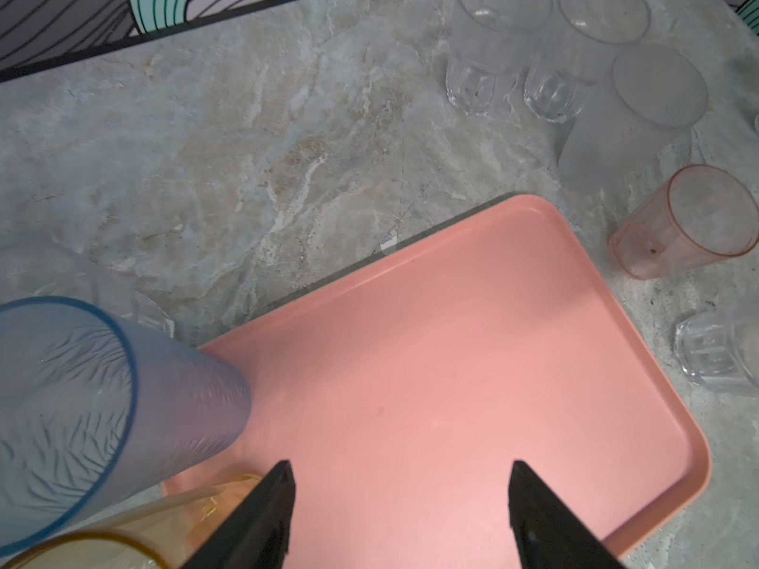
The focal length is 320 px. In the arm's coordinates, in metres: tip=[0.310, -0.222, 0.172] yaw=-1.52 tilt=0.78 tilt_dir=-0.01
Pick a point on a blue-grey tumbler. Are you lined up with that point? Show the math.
Blue-grey tumbler: pixel (50, 419)
Going straight down, the gripper lands at: (388, 425)
Offset right in the image: about -0.167 m
Offset up in the image: about 0.010 m
Image right, in the arm's axes = (cos(yaw), sin(yaw)) = (cos(-1.52), sin(-1.52)) = (0.051, -0.999)
Image up, in the arm's axes = (-sin(yaw), cos(yaw)) = (0.999, 0.051)
Move = offset right * image right + offset up * image up = -0.167 * (0.051, -0.999) + 0.010 * (0.999, 0.051) = (0.001, 0.167) m
Goal = tip + move = (0.310, -0.222) + (0.001, 0.167) = (0.311, -0.055) m
Distance to move = sqrt(0.001^2 + 0.167^2) = 0.167 m
Lined up (within 0.02 m)? 0.167 >= 0.02, so no
